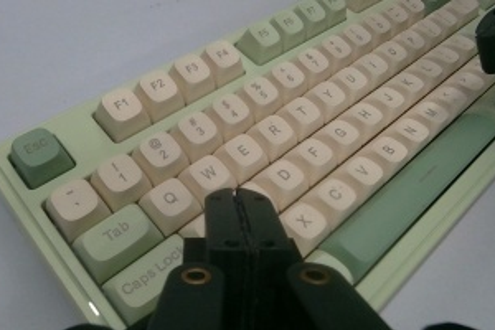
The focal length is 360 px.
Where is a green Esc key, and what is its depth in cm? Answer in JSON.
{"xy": [40, 157], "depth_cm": 13.2}
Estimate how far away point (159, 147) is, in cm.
14.1
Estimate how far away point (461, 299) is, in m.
0.150
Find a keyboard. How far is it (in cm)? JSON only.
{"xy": [335, 111], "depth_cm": 16.8}
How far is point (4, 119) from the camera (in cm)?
19.1
